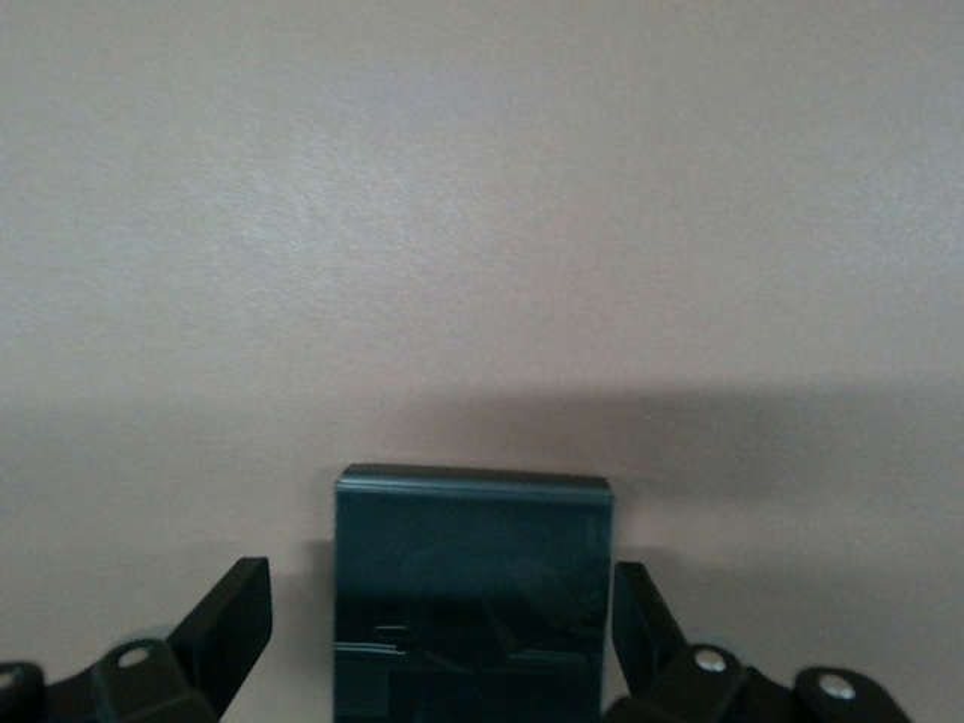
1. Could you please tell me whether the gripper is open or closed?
The gripper is open.
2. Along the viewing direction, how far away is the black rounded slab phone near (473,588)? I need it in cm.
about 15.5 cm
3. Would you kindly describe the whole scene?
A dark, glossy, rectangular object with rounded corners sits at the bottom centre of a plain beige-grey surface. Two black gripper fingers are spread apart on either side of it, and soft shadows fall across the surface.
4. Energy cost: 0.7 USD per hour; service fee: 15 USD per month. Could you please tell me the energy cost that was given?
The energy cost is 0.7 USD per hour.
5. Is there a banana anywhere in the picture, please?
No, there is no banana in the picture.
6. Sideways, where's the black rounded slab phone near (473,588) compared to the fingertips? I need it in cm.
right 0.8 cm
